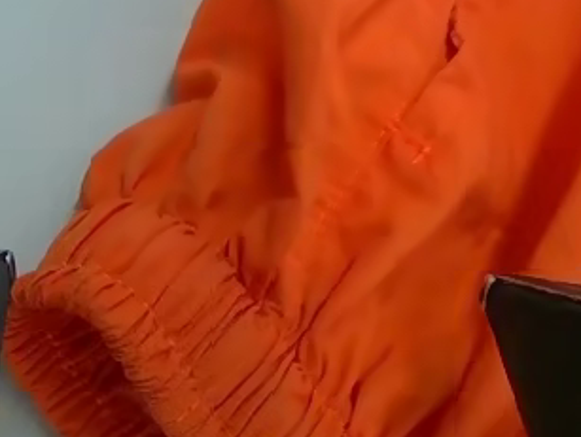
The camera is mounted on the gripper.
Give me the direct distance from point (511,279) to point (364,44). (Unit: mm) 54mm
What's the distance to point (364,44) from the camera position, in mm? 135mm
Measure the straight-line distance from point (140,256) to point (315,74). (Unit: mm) 42mm
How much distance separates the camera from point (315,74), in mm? 124mm
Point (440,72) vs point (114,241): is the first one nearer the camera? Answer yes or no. no
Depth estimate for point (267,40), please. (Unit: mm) 124mm
